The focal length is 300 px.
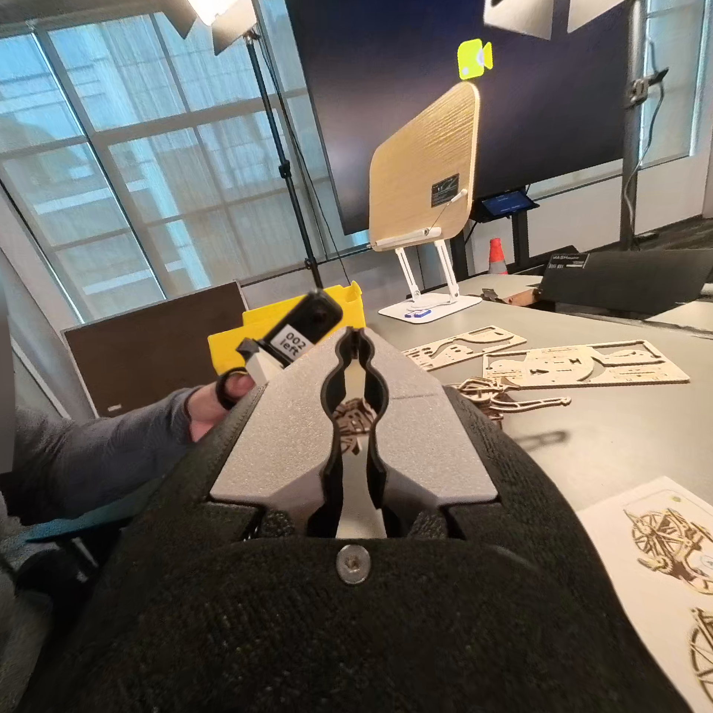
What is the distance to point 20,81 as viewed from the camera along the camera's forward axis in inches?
84.59

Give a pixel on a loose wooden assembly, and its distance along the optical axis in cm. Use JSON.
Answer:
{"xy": [497, 397], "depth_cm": 28.4}

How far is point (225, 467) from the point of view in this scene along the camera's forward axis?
0.232ft

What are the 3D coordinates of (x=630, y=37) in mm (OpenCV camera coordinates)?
(453, -527, 495)

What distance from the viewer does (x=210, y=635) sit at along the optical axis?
43 millimetres

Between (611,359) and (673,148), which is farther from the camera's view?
(673,148)

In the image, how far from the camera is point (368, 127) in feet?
4.59

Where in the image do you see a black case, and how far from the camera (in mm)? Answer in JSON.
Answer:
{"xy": [632, 277], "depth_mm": 465}

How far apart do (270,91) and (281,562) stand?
11.092 ft

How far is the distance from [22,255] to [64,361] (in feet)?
2.90

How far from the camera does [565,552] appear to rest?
55 millimetres

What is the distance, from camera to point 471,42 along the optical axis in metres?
1.35

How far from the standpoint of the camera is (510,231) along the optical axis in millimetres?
3038

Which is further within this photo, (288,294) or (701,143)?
(701,143)

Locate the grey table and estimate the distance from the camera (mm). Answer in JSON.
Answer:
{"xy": [578, 455], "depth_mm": 219}

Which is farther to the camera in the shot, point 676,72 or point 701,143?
point 701,143

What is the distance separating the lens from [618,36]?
4.787ft

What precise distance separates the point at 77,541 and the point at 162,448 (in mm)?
256

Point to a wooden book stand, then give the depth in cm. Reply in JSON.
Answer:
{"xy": [424, 173], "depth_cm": 58.2}

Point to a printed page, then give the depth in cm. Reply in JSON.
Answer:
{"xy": [663, 559], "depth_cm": 13.9}

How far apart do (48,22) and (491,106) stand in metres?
3.05

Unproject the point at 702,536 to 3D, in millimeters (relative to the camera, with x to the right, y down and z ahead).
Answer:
(165, 86, 143)
